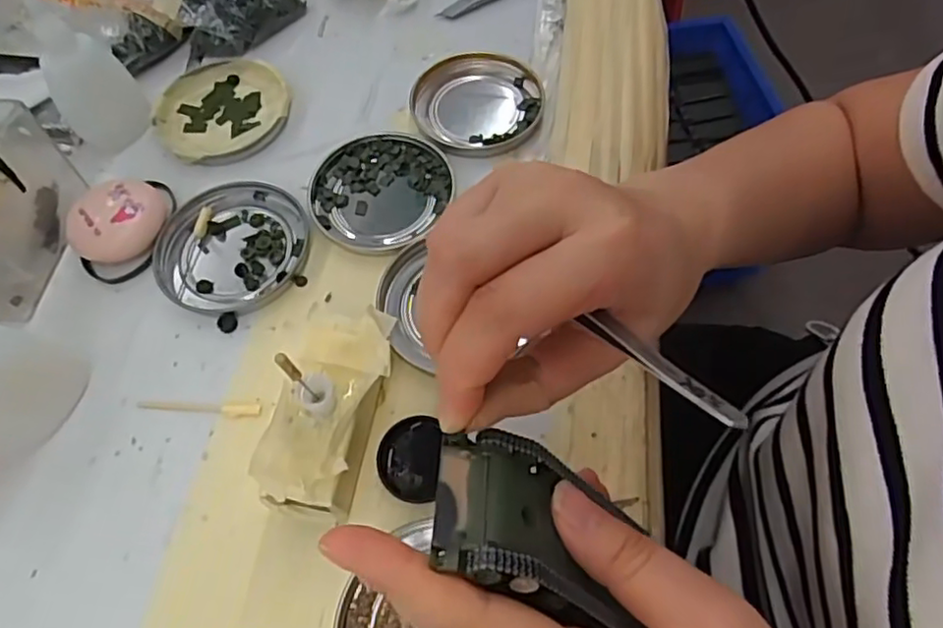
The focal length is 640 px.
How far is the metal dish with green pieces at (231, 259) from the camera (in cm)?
34.1
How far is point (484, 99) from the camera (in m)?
0.384
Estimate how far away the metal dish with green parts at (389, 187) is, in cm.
35.8
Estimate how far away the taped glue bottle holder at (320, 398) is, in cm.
27.2
